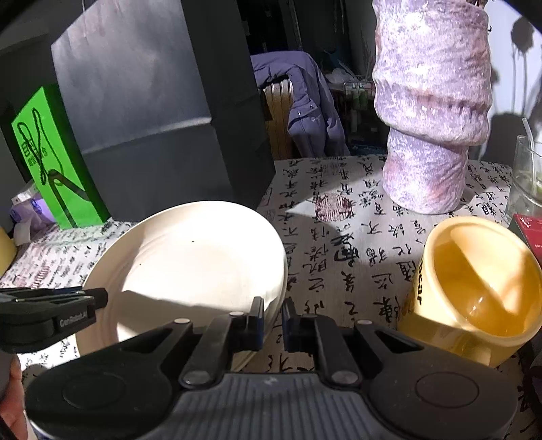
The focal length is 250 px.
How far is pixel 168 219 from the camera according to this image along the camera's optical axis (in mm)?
238

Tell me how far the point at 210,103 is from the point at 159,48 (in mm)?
78

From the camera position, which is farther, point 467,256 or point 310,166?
point 310,166

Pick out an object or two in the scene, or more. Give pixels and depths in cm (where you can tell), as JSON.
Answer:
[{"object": "mottled purple-pink vase", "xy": [430, 112], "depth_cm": 17.3}, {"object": "clear glass", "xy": [527, 176]}, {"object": "yellow mug", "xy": [474, 291], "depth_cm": 15.4}]

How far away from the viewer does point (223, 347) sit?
0.235 ft

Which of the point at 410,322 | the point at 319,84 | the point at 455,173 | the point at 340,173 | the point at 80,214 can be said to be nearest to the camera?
the point at 410,322

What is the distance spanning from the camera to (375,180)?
0.325 meters

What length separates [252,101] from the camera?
0.880 ft

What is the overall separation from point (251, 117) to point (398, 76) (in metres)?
0.173

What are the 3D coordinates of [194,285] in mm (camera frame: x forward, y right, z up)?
(199, -64, -34)

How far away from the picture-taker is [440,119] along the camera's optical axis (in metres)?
0.171

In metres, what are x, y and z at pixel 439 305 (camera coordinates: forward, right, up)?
(0.104, 0.084, -0.031)

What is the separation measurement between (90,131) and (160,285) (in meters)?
0.244

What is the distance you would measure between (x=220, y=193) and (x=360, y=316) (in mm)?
184

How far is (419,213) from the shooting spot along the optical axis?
261 millimetres

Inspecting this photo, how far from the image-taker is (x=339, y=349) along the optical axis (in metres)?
0.070

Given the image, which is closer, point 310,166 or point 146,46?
point 146,46

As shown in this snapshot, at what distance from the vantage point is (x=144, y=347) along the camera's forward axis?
7.0cm
